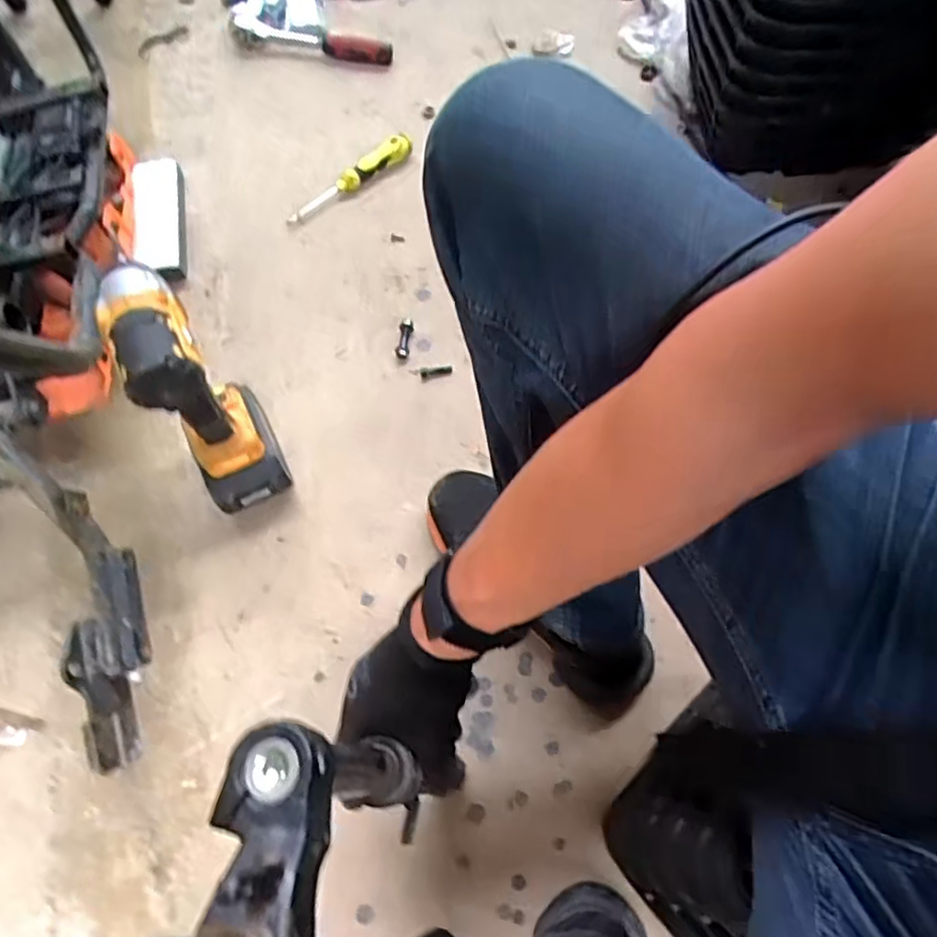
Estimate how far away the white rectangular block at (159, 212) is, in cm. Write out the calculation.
Opposite edges: (167, 157), (170, 282)
Physical size across the view ≈ 16.5 cm
Size in the image = √((170 − 167)² + (282 − 157)²) = 125 px
Focal length ≈ 660 px
Distance = focal length × physical size / size in the image = 660 × 16.5 / 125 = 87.1 cm
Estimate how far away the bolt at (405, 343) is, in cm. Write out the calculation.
Opposite edges: (408, 319), (401, 361)
Physical size across the view ≈ 5.1 cm
Size in the image = √((408 − 401)² + (361 − 319)²) = 43 px
Distance = focal length × physical size / size in the image = 660 × 5.1 / 43 = 78.3 cm
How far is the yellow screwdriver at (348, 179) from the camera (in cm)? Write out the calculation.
Opposite edges: (287, 222), (410, 140)
Physical size across the view ≈ 20.1 cm
Size in the image = √((410 − 287)² + (222 − 140)²) = 148 px
Distance = focal length × physical size / size in the image = 660 × 20.1 / 148 = 89.6 cm
